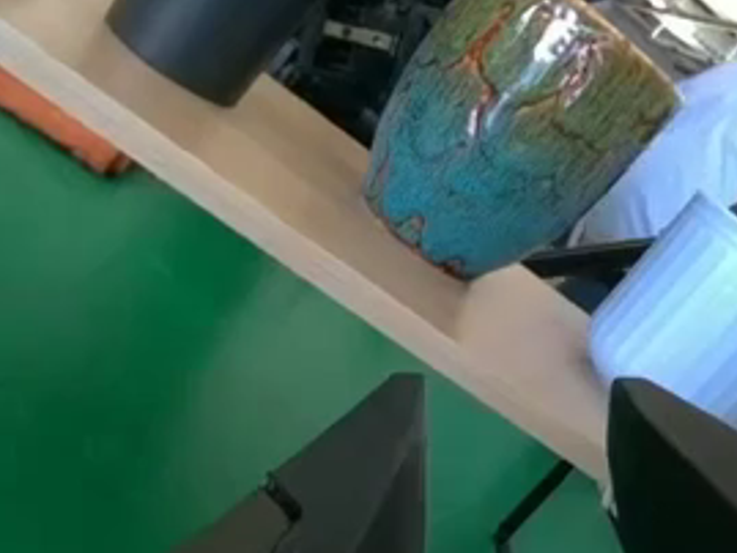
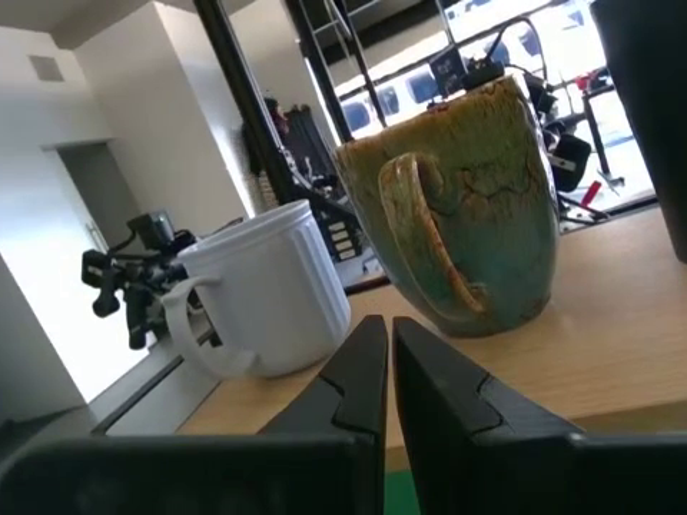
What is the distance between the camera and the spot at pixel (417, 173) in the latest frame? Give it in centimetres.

19.0 centimetres

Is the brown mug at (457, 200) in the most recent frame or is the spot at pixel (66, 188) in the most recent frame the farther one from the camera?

The spot at pixel (66, 188) in the most recent frame

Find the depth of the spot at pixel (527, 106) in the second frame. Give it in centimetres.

19.8 centimetres

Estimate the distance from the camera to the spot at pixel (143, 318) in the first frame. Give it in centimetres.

56.9 centimetres

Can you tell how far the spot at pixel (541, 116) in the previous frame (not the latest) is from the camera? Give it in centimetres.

34.9 centimetres

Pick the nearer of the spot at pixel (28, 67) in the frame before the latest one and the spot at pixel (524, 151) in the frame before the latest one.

The spot at pixel (28, 67) in the frame before the latest one

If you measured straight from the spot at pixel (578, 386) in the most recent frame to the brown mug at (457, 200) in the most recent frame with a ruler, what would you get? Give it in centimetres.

8.7 centimetres

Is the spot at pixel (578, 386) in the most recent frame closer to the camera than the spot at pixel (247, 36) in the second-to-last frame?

Yep

